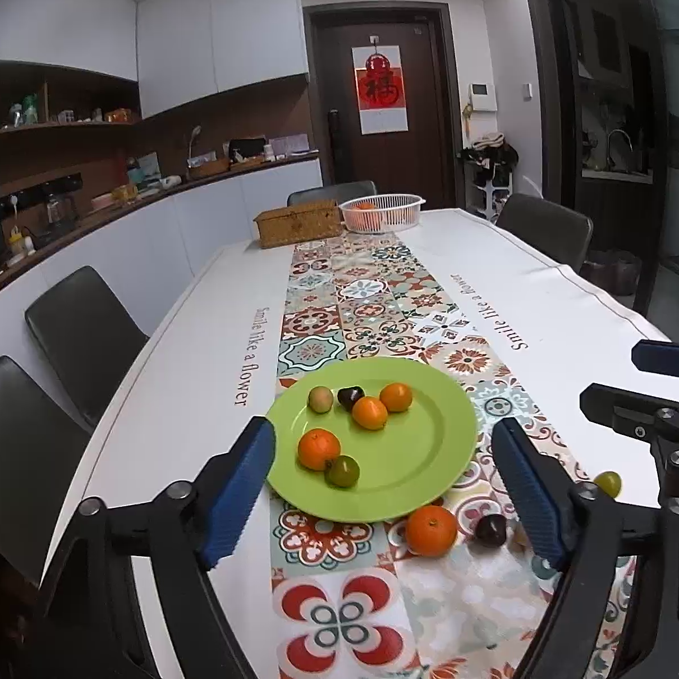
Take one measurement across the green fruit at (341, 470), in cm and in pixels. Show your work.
Real size ≈ 3.0 cm
Edges: (325, 468), (360, 474)
Size in pixels = √((360 − 325)² + (474 − 468)²) = 36 px
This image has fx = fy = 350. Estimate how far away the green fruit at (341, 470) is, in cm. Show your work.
Depth = focal length × real size / size in pixels = 350 × 3.0 / 36 = 29.2 cm
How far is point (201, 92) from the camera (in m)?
1.363
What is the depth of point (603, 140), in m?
2.073
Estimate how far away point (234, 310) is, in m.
0.646
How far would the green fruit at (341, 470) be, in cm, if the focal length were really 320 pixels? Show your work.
Depth = focal length × real size / size in pixels = 320 × 3.0 / 36 = 26.7 cm
